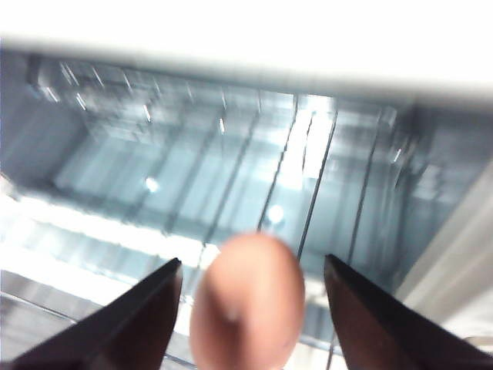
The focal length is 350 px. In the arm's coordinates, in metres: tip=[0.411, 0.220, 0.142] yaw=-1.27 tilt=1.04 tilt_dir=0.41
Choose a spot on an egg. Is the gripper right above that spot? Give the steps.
Egg: pixel (247, 304)
Going straight down, the gripper lands at: (255, 267)
Offset right in the image ≈ -0.002 m
Offset up in the image ≈ -0.014 m
Image right, in the arm's axes = (cos(yaw), sin(yaw)) = (cos(-1.27), sin(-1.27)) = (0.296, -0.955)
Image up, in the arm's axes = (-sin(yaw), cos(yaw)) = (0.955, 0.296)
Move = offset right × image right + offset up × image up = -0.002 × (0.296, -0.955) + (-0.014) × (0.955, 0.296) = (-0.014, -0.002) m
Goal = tip + move = (0.411, 0.220) + (-0.014, -0.002) = (0.397, 0.218) m
Length of the move = √((-0.014)² + (-0.002)²) = 0.014 m
Lined up (within 0.02 m)? 0.014 < 0.02, so yes
